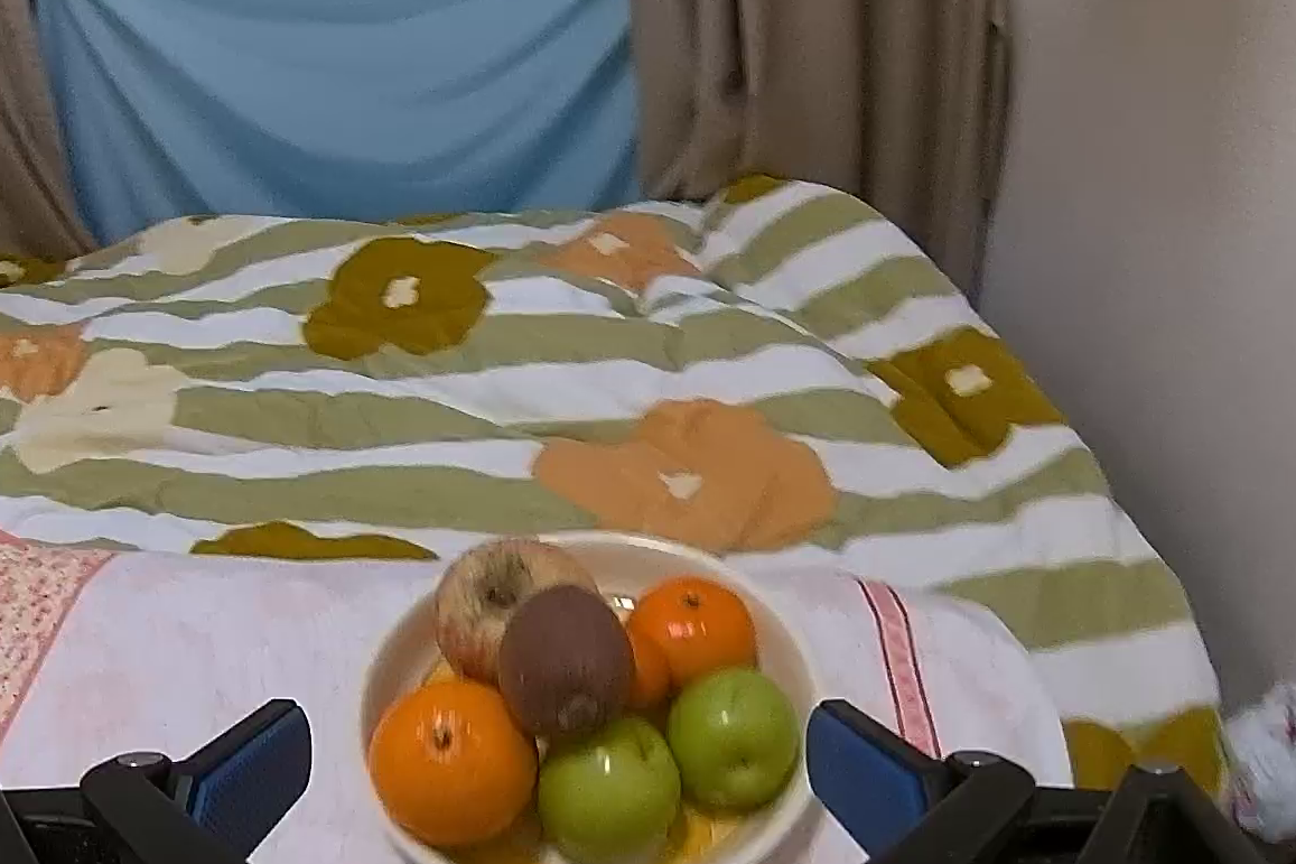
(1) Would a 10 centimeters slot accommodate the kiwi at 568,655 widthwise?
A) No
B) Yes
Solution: B) Yes
